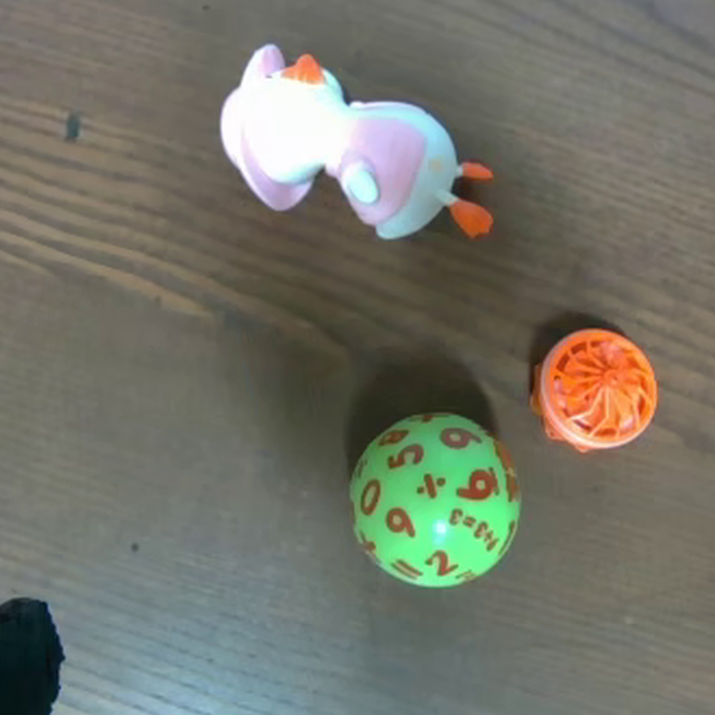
Q: how far are the fingertips from the green numbered ball in centimetres?
15.1 cm.
